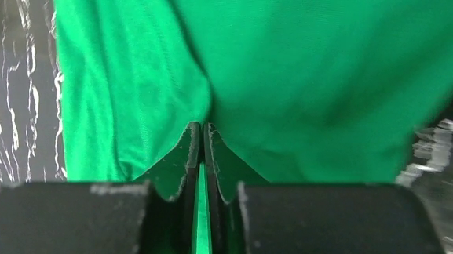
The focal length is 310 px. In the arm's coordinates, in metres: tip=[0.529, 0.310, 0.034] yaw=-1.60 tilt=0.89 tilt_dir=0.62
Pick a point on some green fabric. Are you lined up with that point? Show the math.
Green fabric: at (286, 21)
Going straight down, the gripper lands at: (221, 120)
Gap right in the image ≈ 0.034 m
Gap up in the image ≈ 0.051 m
Image right, in the arm's axes = (cos(yaw), sin(yaw)) = (cos(-1.60), sin(-1.60)) = (-0.029, -1.000)
Image up, in the arm's axes = (-sin(yaw), cos(yaw)) = (1.000, -0.029)
Move = gap right × image right + gap up × image up = 0.034 × (-0.029, -1.000) + 0.051 × (1.000, -0.029) = (0.050, -0.035) m
Goal = tip + move = (0.529, 0.310) + (0.050, -0.035) = (0.579, 0.275) m
Length of the move = √(0.050² + (-0.035)²) = 0.061 m
Lined up (within 0.02 m)? 0.061 ≥ 0.02, so no
